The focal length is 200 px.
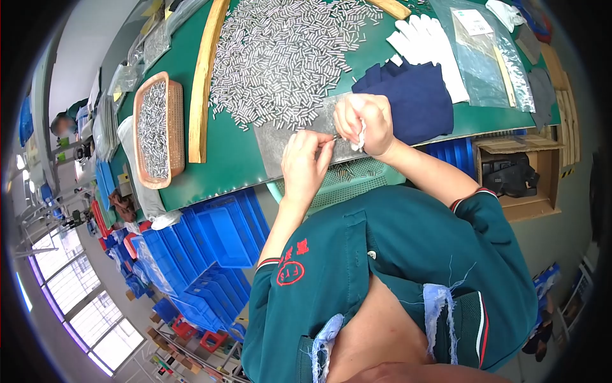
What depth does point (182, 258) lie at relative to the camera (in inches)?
36.47

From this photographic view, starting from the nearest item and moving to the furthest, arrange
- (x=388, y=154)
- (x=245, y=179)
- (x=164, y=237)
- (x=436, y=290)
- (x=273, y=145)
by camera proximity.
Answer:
(x=436, y=290)
(x=388, y=154)
(x=273, y=145)
(x=245, y=179)
(x=164, y=237)

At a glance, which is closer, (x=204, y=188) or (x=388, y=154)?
(x=388, y=154)

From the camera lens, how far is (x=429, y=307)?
11.7 cm

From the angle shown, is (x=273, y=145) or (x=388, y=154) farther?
(x=273, y=145)

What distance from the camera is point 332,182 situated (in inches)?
19.06

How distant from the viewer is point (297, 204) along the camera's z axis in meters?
0.31

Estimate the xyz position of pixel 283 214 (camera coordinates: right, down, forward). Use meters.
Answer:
(-0.040, 0.031, 0.329)

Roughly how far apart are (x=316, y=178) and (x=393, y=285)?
0.637ft

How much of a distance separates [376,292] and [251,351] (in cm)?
17.9

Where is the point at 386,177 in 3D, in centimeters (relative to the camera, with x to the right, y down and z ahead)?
(18.4, -4.3, 42.4)

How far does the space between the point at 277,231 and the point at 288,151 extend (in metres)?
0.14

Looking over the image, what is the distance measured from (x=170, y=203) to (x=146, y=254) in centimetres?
65.5

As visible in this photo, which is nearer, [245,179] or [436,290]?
[436,290]

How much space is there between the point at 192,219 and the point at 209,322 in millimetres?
742

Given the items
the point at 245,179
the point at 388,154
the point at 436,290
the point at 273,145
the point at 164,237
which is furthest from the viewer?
the point at 164,237

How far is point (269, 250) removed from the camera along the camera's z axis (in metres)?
0.36

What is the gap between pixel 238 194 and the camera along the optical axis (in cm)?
113.0

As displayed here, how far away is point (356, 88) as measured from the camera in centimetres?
27.0

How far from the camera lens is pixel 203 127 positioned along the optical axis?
37.1 centimetres

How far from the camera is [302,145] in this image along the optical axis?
286 mm

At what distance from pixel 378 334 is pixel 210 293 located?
145.8 cm

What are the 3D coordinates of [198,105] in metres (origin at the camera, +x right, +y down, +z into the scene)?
(-0.234, -0.198, 0.343)
